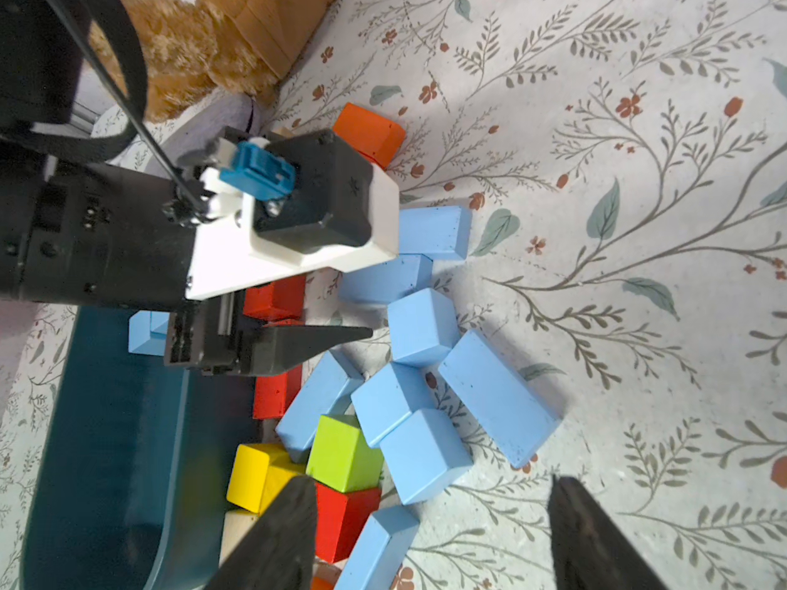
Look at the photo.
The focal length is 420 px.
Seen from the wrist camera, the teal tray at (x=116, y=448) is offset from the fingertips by 10.2 inches to the left.
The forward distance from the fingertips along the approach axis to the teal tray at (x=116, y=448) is 7.0 inches.
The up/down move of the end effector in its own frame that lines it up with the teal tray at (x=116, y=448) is 7.5 inches down.
